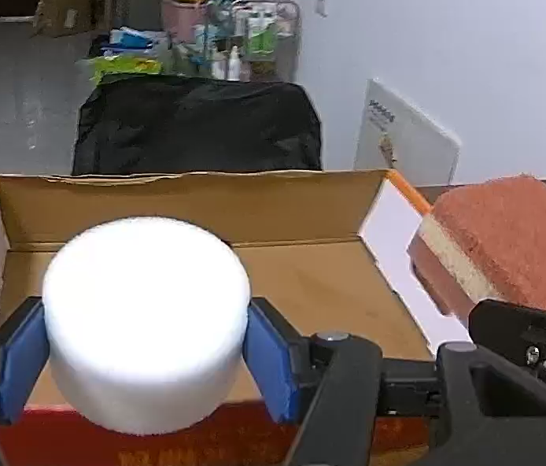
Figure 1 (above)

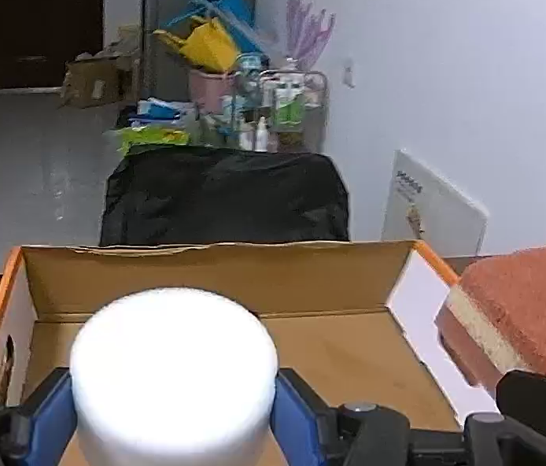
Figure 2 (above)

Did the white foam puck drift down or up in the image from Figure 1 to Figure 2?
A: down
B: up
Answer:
A: down
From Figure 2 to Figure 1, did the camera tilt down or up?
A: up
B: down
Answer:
B: down
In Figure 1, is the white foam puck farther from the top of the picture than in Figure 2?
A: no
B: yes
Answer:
A: no
